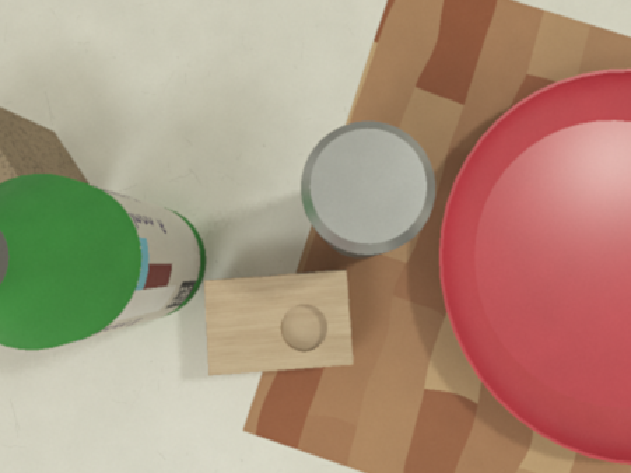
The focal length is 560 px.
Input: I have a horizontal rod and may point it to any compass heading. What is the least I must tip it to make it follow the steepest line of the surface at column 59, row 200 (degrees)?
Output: 59
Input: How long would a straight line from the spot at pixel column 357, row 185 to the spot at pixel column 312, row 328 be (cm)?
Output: 12.0
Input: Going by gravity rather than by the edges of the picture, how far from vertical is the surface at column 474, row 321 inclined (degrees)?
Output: 59
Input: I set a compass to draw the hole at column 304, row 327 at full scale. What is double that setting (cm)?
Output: 2.5
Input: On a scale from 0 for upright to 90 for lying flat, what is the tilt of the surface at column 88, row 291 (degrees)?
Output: 31
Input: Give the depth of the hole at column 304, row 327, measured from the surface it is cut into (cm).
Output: 0.7
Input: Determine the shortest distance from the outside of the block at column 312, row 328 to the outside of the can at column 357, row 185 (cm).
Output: 0.8
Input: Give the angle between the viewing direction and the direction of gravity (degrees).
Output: 4
